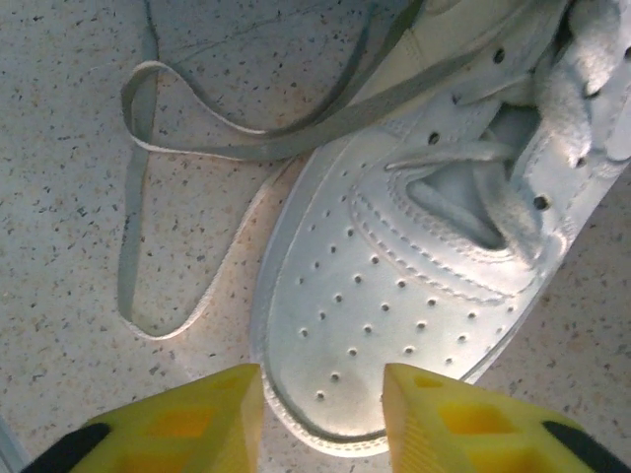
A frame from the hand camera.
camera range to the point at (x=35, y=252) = 190 millimetres
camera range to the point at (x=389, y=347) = 105 millimetres
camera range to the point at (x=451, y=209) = 100 millimetres
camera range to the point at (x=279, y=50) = 193 millimetres
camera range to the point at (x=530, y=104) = 93 millimetres
